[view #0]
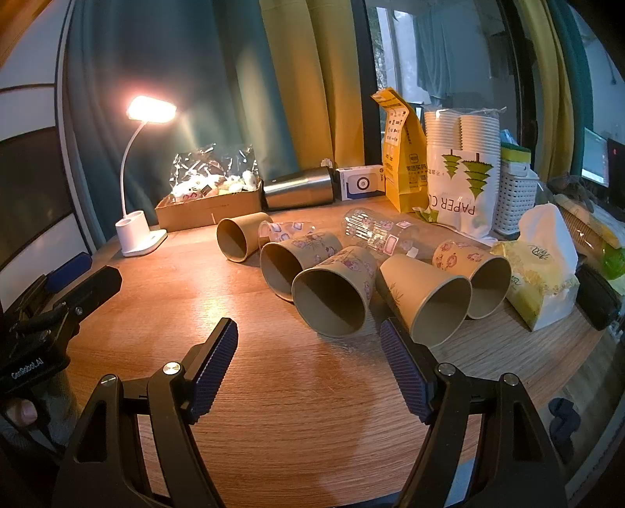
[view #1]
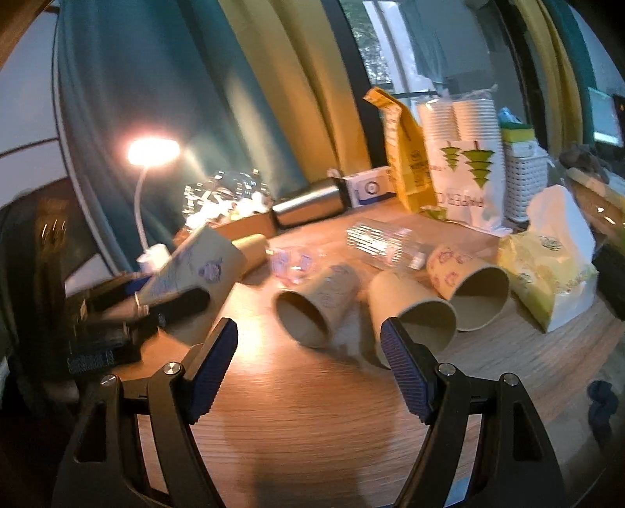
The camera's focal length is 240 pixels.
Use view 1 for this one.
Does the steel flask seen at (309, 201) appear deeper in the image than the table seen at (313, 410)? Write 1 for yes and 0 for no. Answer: 1
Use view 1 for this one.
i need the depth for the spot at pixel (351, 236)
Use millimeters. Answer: About 335 mm.
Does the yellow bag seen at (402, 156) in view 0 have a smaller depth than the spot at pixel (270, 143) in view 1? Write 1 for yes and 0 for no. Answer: 1
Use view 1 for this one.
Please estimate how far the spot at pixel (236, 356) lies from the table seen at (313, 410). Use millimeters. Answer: About 121 mm.
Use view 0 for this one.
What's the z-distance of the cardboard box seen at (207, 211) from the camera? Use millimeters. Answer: About 492 mm.
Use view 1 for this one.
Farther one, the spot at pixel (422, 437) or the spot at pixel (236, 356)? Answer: The spot at pixel (236, 356).
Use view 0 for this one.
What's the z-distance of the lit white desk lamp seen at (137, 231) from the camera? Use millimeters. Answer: About 421 mm.
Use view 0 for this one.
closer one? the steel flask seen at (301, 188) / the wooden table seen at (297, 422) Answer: The wooden table.
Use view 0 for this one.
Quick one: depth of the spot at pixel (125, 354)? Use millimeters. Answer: About 201 mm.
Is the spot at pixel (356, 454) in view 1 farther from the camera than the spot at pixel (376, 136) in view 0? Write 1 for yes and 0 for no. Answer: 0
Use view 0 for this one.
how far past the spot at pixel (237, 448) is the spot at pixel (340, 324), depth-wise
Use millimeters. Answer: About 103 mm.
